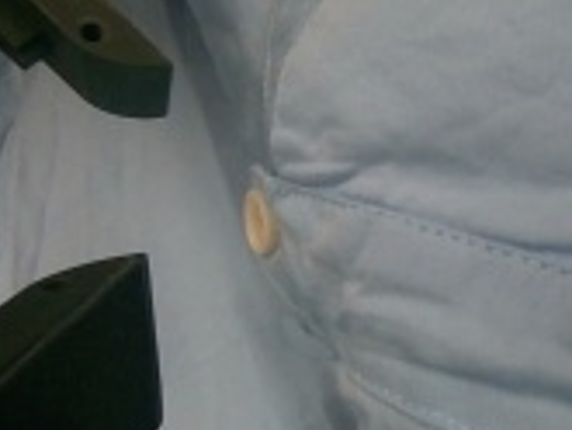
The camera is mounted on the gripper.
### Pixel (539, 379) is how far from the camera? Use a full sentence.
As far as I can tell, pixel (539, 379) is 9.0cm from the camera.

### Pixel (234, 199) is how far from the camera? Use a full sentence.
As far as I can tell, pixel (234, 199) is 19.2cm from the camera.

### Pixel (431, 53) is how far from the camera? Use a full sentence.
As far as I can tell, pixel (431, 53) is 9.9cm from the camera.

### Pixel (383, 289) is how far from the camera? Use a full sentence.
As far as I can tell, pixel (383, 289) is 10.3cm from the camera.

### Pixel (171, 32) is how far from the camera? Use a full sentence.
As far as I can tell, pixel (171, 32) is 23.9cm from the camera.

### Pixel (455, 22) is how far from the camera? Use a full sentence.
As far as I can tell, pixel (455, 22) is 9.7cm from the camera.

